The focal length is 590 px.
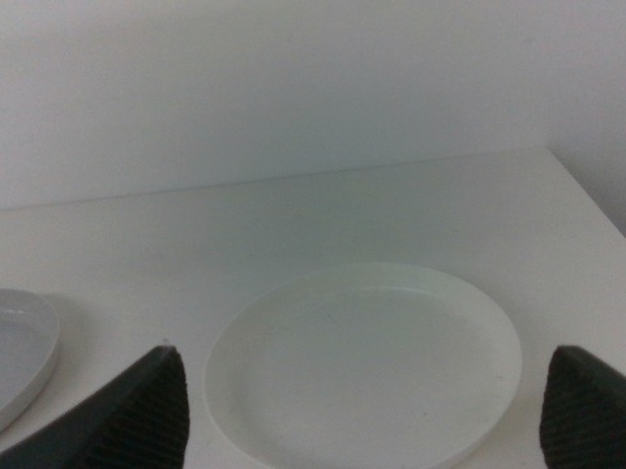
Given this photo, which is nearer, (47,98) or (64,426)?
(64,426)

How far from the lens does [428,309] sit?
398 millimetres

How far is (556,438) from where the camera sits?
11.1 cm

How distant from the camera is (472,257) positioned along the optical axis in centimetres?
45.9

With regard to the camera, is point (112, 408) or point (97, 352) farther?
point (97, 352)

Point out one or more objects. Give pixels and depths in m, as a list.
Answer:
- white bowl (363, 361): 0.365 m

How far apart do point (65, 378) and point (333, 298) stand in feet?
0.61

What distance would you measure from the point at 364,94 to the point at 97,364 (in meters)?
0.36

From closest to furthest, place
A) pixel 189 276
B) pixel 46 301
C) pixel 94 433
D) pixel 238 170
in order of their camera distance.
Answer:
pixel 94 433 < pixel 46 301 < pixel 189 276 < pixel 238 170

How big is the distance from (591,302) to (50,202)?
568mm

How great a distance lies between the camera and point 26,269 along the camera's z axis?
54.7cm

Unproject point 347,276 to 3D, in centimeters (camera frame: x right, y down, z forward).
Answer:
(2.5, 3.1, 42.8)

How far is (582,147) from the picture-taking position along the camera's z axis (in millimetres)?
623

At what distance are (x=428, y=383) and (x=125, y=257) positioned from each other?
1.029 feet

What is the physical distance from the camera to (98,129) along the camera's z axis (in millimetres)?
633

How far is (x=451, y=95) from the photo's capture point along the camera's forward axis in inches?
23.60

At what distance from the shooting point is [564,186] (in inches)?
21.43

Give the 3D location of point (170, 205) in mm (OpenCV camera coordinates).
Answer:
(-150, -31, 626)
